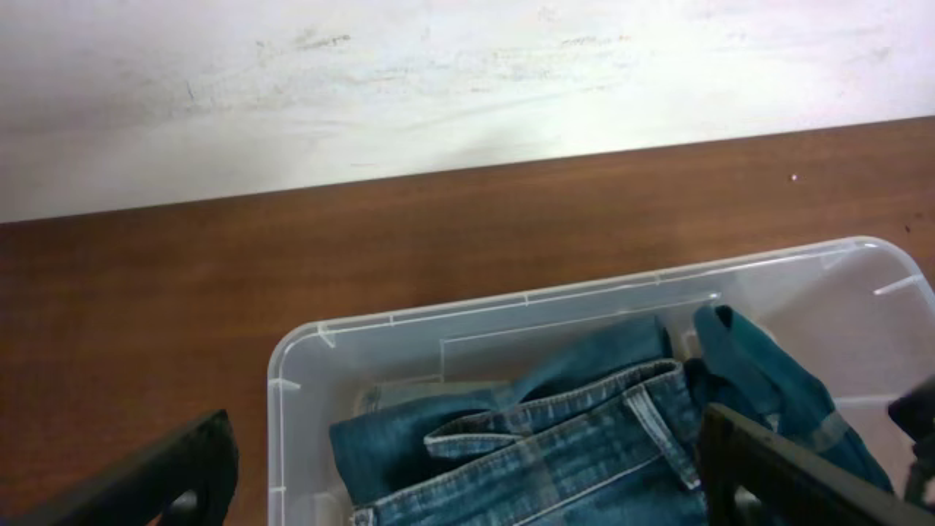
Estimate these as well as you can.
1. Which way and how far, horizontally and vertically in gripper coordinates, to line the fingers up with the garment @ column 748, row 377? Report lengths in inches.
6.2 right, then 3.9 down
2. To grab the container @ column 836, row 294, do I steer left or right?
right
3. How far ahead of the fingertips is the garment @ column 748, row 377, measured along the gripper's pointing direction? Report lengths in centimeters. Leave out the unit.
13.6
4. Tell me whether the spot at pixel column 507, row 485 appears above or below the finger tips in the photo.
below
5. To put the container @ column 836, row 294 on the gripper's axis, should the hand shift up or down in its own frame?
down
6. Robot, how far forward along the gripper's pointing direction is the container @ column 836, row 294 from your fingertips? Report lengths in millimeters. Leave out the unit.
207
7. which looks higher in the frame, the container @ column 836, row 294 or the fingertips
the container @ column 836, row 294
